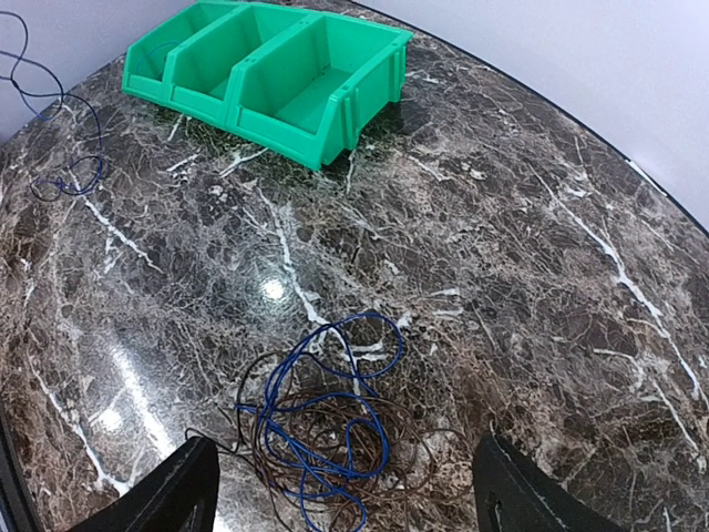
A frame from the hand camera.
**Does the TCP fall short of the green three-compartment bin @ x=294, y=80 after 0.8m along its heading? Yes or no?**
no

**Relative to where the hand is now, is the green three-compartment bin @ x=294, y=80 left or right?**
For the green three-compartment bin @ x=294, y=80, it's left.

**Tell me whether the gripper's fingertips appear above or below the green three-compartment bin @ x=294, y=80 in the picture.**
In the picture, the gripper's fingertips are below the green three-compartment bin @ x=294, y=80.

